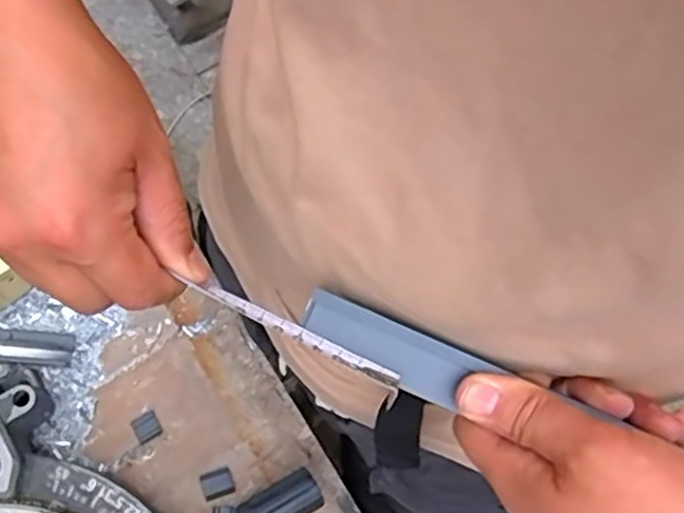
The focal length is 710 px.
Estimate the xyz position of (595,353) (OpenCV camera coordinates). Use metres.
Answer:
(0.105, 0.041, 0.316)

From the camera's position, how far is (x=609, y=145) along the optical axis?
23.7 cm

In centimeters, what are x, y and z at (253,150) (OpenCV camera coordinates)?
(-4.5, -5.3, 35.5)

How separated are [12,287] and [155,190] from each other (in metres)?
0.465

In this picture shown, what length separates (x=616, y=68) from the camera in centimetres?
22.4

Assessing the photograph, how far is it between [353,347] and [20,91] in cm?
18.1

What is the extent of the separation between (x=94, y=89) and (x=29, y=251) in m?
0.072

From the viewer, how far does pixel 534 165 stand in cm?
26.0

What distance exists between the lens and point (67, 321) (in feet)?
2.332

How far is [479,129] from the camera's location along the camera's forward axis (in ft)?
0.880

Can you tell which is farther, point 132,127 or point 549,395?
point 549,395

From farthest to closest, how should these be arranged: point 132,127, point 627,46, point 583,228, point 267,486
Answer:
point 267,486 > point 132,127 > point 583,228 > point 627,46

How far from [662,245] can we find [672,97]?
5.1 cm

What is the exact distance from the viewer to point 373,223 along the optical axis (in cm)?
31.3

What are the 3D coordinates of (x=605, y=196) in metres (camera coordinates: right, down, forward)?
(0.085, -0.019, 0.246)

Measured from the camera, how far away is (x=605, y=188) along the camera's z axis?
245mm

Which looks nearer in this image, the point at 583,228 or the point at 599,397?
the point at 583,228

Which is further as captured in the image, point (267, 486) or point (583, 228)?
point (267, 486)

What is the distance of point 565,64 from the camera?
236mm

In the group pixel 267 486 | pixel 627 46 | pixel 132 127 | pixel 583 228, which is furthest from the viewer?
pixel 267 486

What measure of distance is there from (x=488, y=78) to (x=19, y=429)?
1.831 feet

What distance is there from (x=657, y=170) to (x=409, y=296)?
129mm

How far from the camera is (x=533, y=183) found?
26.4 cm
